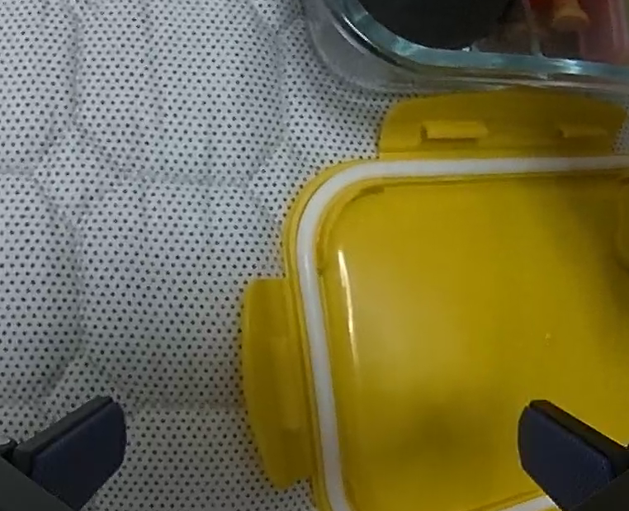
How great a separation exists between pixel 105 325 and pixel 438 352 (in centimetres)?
11.5

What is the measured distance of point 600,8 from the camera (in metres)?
0.215

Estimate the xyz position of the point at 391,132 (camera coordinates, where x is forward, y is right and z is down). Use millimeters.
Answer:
(215, 27, -43)

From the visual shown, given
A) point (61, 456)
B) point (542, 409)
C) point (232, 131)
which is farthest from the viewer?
point (232, 131)

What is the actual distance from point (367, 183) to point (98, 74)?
0.324 ft

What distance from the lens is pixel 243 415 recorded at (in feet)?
0.657

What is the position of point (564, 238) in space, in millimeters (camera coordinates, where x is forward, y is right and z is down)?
(237, 101, -7)

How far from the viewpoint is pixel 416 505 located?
20.8 cm

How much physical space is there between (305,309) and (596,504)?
0.432ft

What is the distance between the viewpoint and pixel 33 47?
0.185 metres

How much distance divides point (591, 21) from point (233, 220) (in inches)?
6.32

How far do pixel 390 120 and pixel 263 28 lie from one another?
0.057 m

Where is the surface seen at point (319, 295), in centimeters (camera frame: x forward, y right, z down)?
(20.2, 0.1, 1.3)

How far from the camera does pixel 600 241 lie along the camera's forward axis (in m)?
0.243

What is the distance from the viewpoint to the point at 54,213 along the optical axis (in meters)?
0.186

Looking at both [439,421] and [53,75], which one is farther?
[439,421]

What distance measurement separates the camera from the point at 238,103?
0.670 feet

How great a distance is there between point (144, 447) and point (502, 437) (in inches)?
5.15

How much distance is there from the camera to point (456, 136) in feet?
0.715

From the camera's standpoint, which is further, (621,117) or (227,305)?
(621,117)

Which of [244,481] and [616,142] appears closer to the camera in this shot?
[244,481]

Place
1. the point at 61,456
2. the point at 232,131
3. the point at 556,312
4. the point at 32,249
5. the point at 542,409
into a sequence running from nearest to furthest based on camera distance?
the point at 61,456, the point at 542,409, the point at 32,249, the point at 232,131, the point at 556,312

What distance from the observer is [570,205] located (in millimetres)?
240
